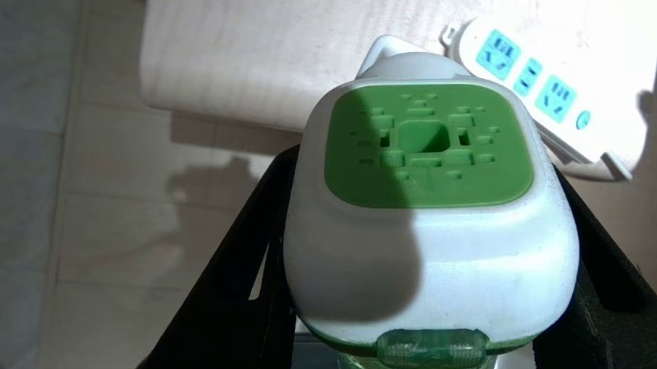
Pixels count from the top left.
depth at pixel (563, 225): 74mm
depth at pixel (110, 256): 1135mm
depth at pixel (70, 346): 1177mm
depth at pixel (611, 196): 1203mm
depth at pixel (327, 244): 73mm
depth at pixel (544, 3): 411mm
